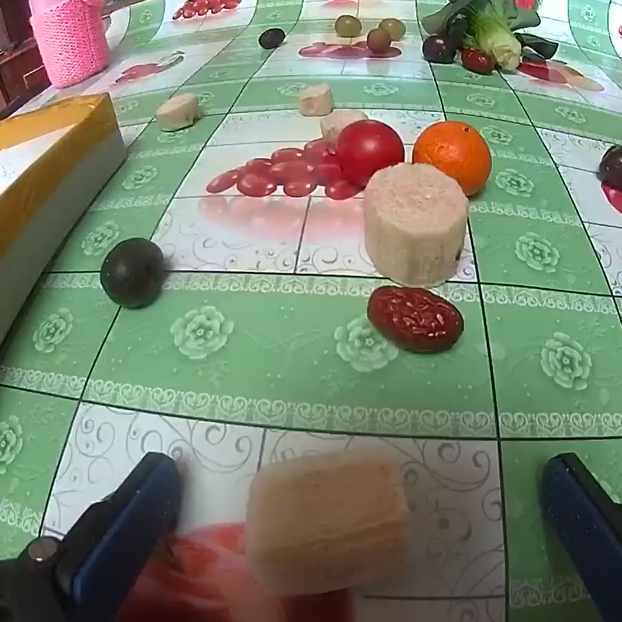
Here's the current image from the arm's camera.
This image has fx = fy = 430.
Prompt: If the camera focused exactly on the leafy green vegetable @ <494, 23>, would the pale sugarcane chunk @ <328, 527> be blurred because it lies behind the focus or in front of the focus?
Response: in front of the focus

Prompt: Drawing a vertical divider line midway between the plum @ <620, 169> and the dark round fruit @ <132, 273>, which side of it is the plum @ <620, 169> on, left or right?
Response: right

Prompt: Suppose the robot wants the dark round fruit @ <132, 273> to leave its view as fast as possible. Should it rotate the camera right or left?
Response: right

Prompt: If a scanner moves across this frame right to left, which of the red date @ <414, 319> or the plum @ <620, 169> gets scanned earlier?
Response: the plum

Prompt: Splitting the picture with one vertical line so the pale sugarcane chunk @ <328, 527> and the pink-sleeved jar @ <67, 23> land on different sides, which side gets the pink-sleeved jar @ <67, 23>: left or right?
Response: left

Prompt: In a top-bottom mirrored copy of this photo, which side shows the pink-sleeved jar @ <67, 23>, right or left?
Response: left

